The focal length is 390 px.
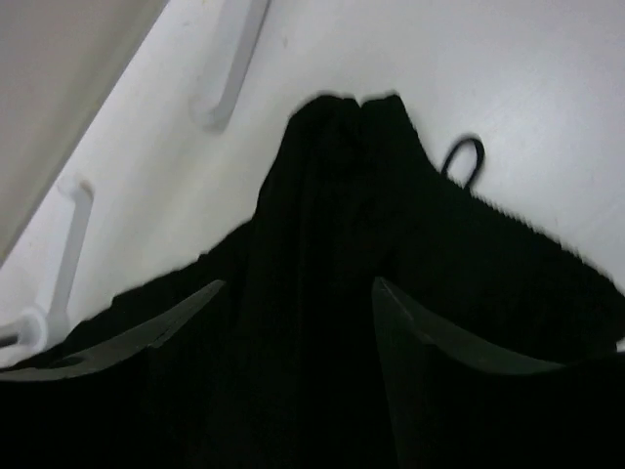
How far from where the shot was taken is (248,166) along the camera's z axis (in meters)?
0.339

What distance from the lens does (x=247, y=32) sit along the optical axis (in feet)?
1.050

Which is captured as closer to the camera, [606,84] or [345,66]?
[606,84]

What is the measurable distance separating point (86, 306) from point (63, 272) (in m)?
0.047

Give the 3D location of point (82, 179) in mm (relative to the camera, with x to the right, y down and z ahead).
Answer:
(-264, -66, 435)

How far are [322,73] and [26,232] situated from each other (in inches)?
17.05

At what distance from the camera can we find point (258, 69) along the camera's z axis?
1.092 feet

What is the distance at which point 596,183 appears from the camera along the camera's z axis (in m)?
0.231

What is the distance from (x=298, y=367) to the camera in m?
0.290

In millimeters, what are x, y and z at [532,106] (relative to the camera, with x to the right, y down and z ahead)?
(140, -84, 245)

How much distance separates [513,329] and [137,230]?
35.3 centimetres

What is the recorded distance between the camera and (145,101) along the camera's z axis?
15.42 inches

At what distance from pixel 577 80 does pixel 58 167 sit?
1.708ft

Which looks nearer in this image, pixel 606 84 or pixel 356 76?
pixel 606 84

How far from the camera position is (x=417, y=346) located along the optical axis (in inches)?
3.29

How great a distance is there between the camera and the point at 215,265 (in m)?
0.350

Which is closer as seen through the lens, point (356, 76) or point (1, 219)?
point (356, 76)

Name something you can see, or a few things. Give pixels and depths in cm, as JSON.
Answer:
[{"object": "trousers", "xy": [361, 225], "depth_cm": 26.7}]
